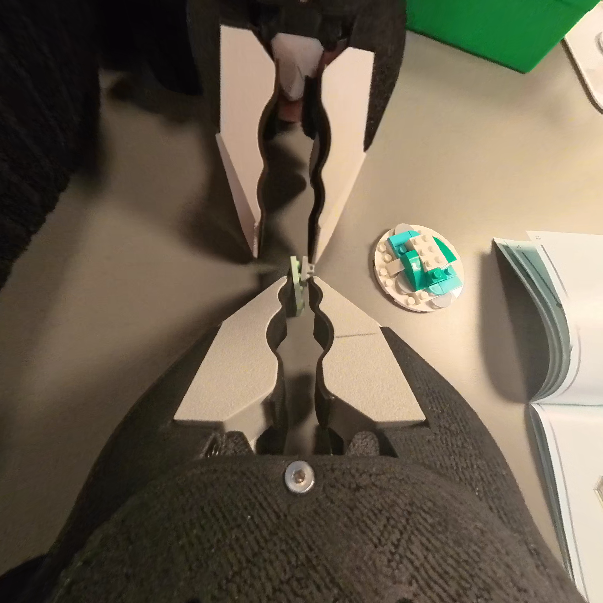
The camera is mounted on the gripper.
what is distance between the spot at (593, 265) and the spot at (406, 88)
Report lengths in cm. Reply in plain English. The distance of the spot at (593, 265) from the spot at (406, 88) is about 20.8 centimeters.
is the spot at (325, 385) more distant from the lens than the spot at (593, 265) nope
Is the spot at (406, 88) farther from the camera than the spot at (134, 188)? yep
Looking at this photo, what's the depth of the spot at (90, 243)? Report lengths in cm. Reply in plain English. The estimated depth of the spot at (90, 243) from the camera is 15.0 centimeters.
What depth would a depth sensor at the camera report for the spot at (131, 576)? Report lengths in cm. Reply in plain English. The spot at (131, 576) lies at roughly 3.9 centimeters from the camera.
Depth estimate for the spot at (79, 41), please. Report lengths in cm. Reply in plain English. The camera is separated from the spot at (79, 41) by 13.6 centimeters.
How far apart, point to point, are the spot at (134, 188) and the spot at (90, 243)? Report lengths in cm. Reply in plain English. From the spot at (134, 188) to the spot at (90, 243) it is 4.5 centimeters.
